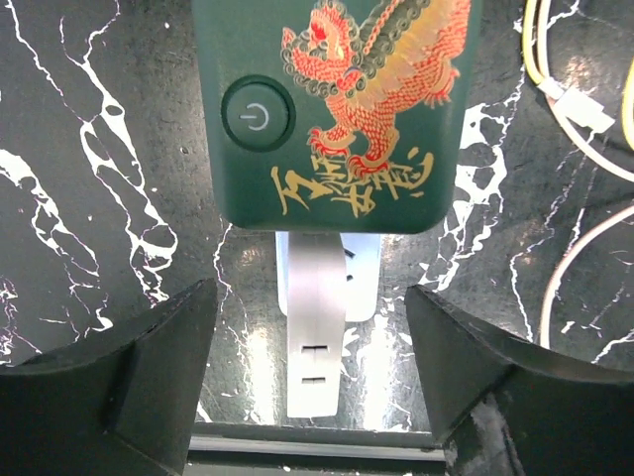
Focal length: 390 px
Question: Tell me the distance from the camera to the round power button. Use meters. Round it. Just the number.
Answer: 0.08

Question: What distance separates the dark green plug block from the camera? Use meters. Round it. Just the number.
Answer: 0.08

